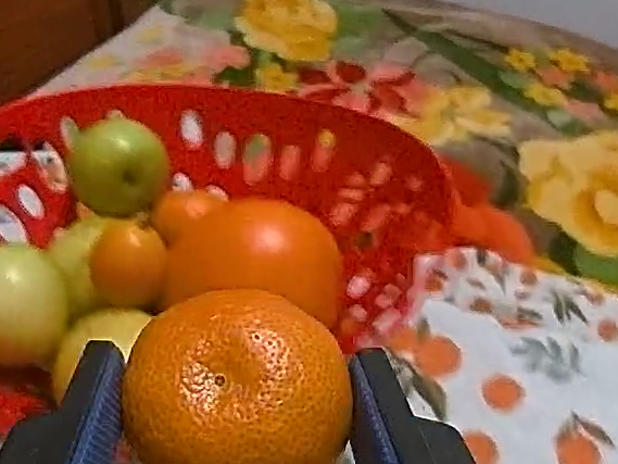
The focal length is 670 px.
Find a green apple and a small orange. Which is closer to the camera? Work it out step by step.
Green apple: at (121, 171), depth: about 32.6 cm
Small orange: at (236, 387), depth: about 10.5 cm
Comparison: 10.5 < 32.6
Answer: small orange
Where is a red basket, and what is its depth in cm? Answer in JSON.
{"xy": [356, 171], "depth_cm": 32.8}
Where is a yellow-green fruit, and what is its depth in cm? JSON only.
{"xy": [97, 323], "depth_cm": 27.0}
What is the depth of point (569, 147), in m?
0.913
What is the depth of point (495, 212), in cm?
81.6
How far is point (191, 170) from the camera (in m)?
0.375
